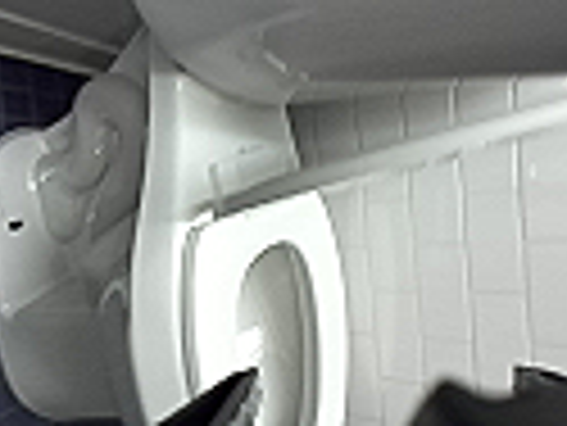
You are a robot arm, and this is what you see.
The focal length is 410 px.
Prompt: How far back from the lens is the spot at <206, 246>? In centimeters, please.
Response: Around 41.1 centimetres

Prompt: Is the spot at <47, 197> or the spot at <528, 251> the nearer one?
Response: The spot at <528, 251>

Prompt: Looking at this photo, what's the depth of the spot at <383, 269>? In centimeters, please.
Response: Around 68.3 centimetres

Prompt: What's the range from the camera to the spot at <115, 79>? In centimeters, please.
Response: Around 57.3 centimetres

Prompt: What is the direct line distance between the spot at <528, 251> and the spot at <383, 269>? In centimeters, please.
Response: Around 22.2 centimetres

